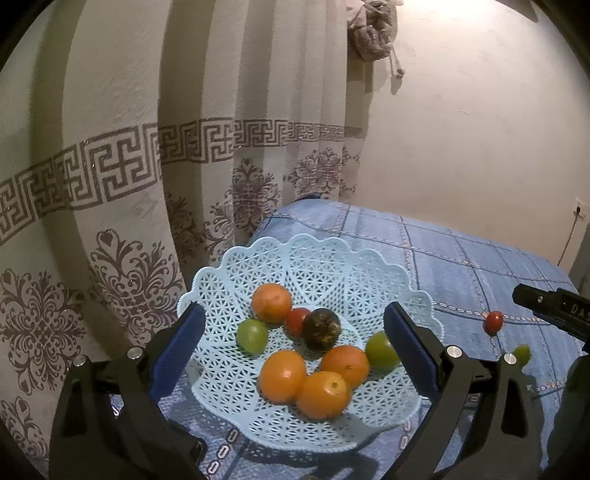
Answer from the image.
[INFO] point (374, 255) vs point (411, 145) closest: Point (374, 255).
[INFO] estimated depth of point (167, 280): 0.186 m.
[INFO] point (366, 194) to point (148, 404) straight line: 1.148 m.
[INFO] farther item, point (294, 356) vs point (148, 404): Point (294, 356).
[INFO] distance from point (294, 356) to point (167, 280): 0.130 m.
